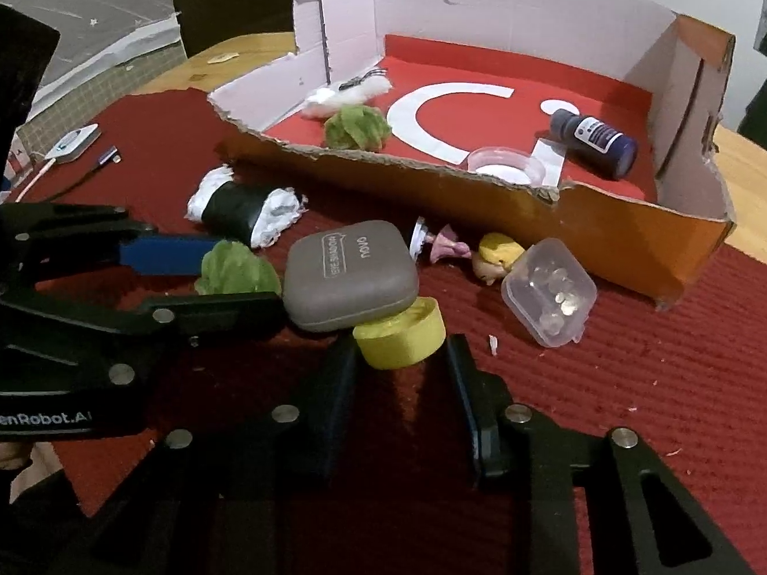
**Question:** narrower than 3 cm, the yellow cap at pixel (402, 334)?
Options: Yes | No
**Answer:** Yes

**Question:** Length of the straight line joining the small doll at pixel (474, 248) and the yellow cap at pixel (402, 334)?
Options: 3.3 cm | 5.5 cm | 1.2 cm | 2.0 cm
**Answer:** 5.5 cm

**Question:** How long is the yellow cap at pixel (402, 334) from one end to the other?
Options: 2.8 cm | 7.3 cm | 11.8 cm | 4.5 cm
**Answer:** 2.8 cm

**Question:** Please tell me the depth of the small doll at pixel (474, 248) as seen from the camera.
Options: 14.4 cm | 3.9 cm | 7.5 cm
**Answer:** 14.4 cm

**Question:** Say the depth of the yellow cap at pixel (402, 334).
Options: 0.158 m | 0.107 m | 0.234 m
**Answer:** 0.107 m

